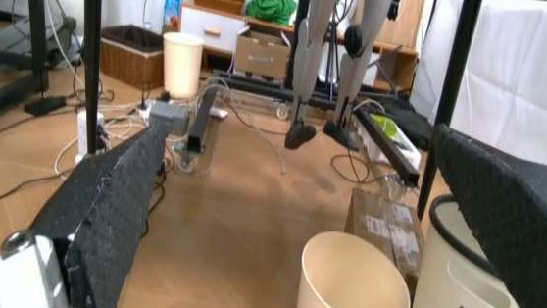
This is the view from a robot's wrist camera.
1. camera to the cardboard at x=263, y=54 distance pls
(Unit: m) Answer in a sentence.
The camera is 2.12m from the cardboard at x=263, y=54.
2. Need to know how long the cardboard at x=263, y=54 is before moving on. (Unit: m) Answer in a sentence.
I'd say 0.34m.
